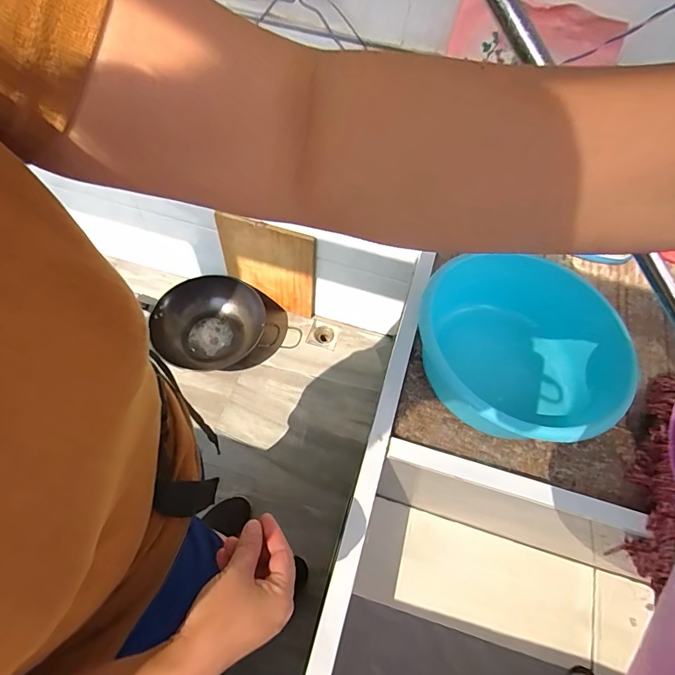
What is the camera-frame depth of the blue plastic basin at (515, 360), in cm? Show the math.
Edges: (421, 354), (637, 354)
Actual span parallel to the image plane ≈ 31.2 cm
Span in pixels = 637 - 421 = 216 px
Focal length ≈ 430 px
Depth = focal length × actual span / span in pixels = 430 × 31.2 / 216 = 62.1 cm
